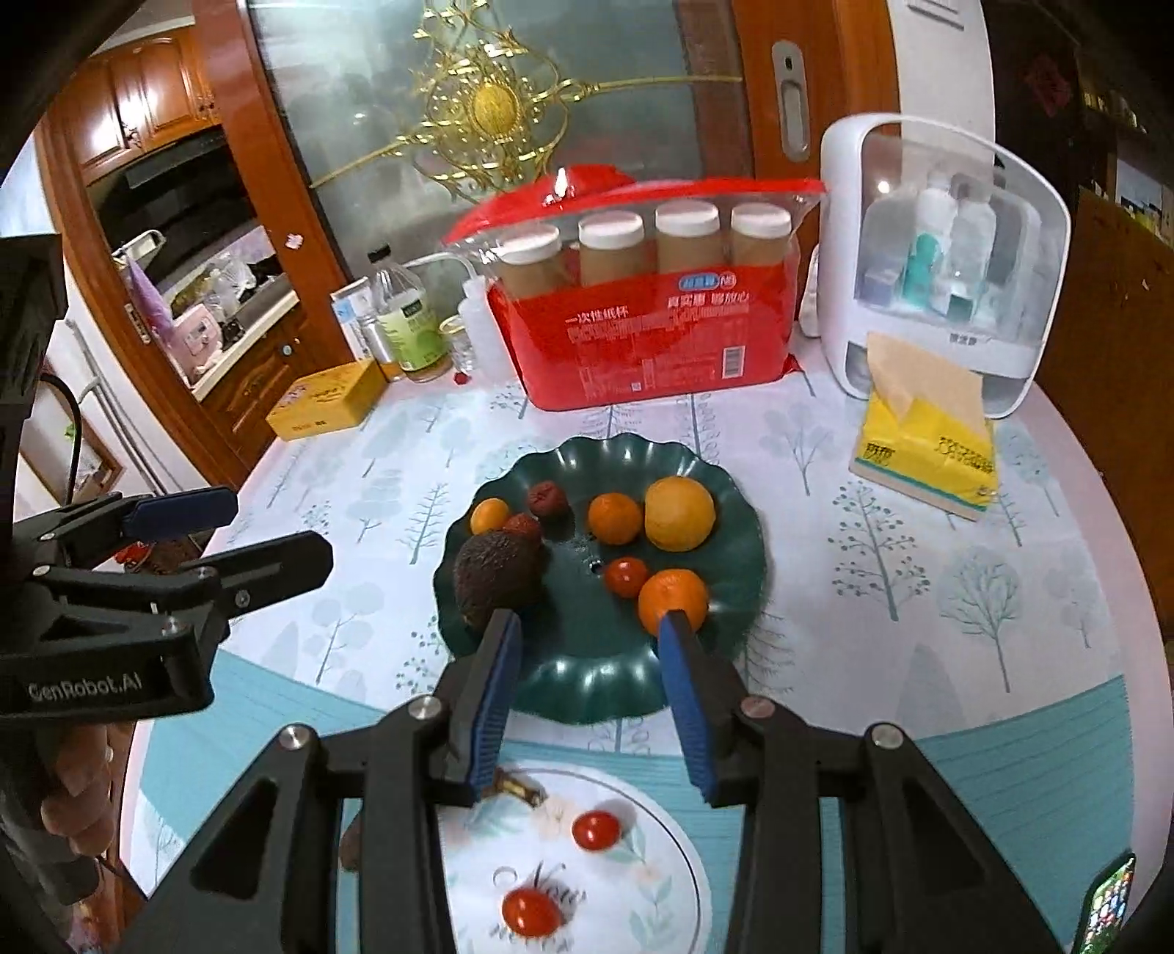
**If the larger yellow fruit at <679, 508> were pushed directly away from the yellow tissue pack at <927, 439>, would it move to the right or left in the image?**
left

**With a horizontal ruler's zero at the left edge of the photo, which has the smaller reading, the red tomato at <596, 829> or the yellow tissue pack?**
the red tomato

